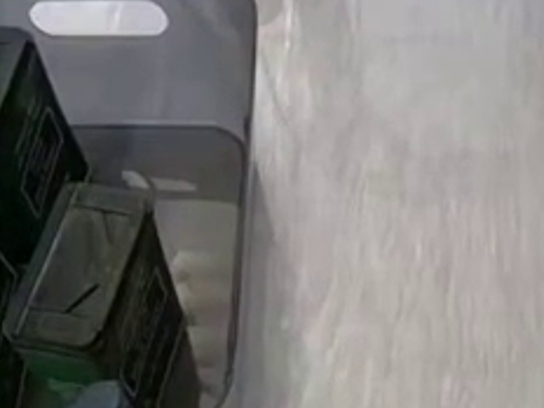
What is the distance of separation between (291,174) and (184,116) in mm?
59

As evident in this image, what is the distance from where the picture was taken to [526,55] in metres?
0.404

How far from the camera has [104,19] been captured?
338mm

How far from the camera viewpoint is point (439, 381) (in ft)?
0.988

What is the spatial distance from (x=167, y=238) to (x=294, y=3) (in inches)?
6.49

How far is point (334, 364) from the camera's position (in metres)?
0.308

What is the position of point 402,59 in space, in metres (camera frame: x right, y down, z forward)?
(0.068, -0.074, 0.406)

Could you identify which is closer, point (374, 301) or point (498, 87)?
point (374, 301)

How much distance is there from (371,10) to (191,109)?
12.6cm

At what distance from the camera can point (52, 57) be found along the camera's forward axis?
34.3 centimetres

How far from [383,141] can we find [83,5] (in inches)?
5.88

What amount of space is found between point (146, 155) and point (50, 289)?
14.9 centimetres

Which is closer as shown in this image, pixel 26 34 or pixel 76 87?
pixel 26 34

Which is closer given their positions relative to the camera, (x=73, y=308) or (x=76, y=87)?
(x=73, y=308)

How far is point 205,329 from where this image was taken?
317 mm

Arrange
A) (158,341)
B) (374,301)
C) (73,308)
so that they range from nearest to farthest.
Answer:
(73,308)
(158,341)
(374,301)

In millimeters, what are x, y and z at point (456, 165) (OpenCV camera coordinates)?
(88, -18, 364)

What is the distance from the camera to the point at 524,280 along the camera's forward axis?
32.6cm

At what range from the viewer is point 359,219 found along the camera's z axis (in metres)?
0.349

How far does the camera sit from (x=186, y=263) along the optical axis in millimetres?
336

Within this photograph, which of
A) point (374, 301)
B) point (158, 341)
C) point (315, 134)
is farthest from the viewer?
point (315, 134)

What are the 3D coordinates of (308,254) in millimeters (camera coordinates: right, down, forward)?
(16, 23, 339)

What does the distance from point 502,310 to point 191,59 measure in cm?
17.5
